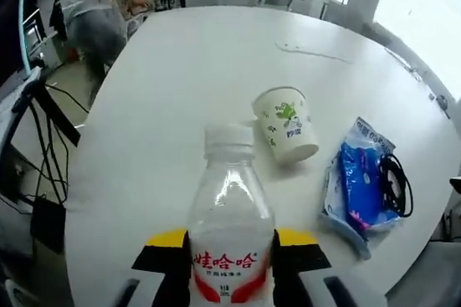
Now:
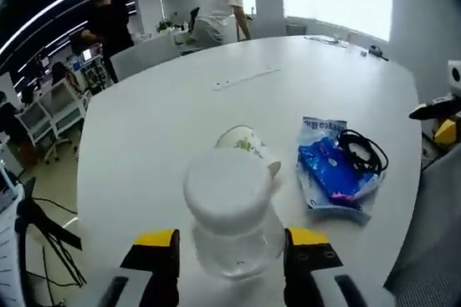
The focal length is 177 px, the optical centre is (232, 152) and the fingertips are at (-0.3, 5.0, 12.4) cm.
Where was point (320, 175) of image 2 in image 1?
[349, 184]
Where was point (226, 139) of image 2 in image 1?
[271, 95]
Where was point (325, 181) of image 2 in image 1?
[352, 194]
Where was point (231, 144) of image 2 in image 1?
[274, 103]
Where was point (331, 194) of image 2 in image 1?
[350, 211]
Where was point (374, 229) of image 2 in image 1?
[366, 271]
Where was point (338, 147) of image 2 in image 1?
[379, 166]
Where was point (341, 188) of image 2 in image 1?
[362, 211]
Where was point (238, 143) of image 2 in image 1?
[282, 105]
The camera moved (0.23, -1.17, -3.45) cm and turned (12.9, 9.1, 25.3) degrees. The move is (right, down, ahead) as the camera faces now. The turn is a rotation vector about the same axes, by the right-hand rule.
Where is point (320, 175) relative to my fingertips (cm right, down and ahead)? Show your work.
Same point in image 1: (349, 184)
Lens distortion: too large to triangulate
Depth ≈ 23.7 cm
Right of the camera ≈ 13.0 cm
Down from the camera ≈ 3.3 cm
Offset = (right, down, depth) - fingertips = (13.0, 3.3, 23.7) - (-0.3, 5.0, 12.4) = (13.3, -1.7, 11.3) cm
If I closed now, would that point be between the fingertips? no
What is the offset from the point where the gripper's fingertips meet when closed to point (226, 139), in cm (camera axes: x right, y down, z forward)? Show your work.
Same point in image 1: (271, 95)
Lens distortion: small
With the camera's turn undone = (271, 95) rotated by (-12.9, -9.1, -25.3) degrees = (224, 132)
Disparity in y = 132 - 139 = -7 px, too small to triangulate
Depth ≈ 25.1 cm
Right of the camera ≈ -0.8 cm
Down from the camera ≈ -2.0 cm
Offset = (right, down, depth) - fingertips = (-0.8, -2.0, 25.1) - (-0.3, 5.0, 12.4) = (-0.5, -7.0, 12.7) cm
If I closed now, would that point be between the fingertips? no
